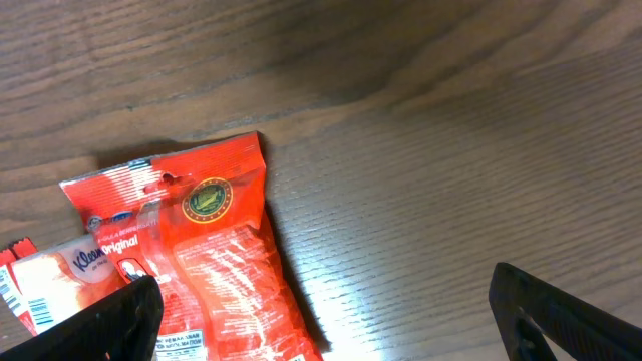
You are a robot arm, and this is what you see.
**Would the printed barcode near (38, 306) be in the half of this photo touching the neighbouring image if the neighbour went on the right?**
no

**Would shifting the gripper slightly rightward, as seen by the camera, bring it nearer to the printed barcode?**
no

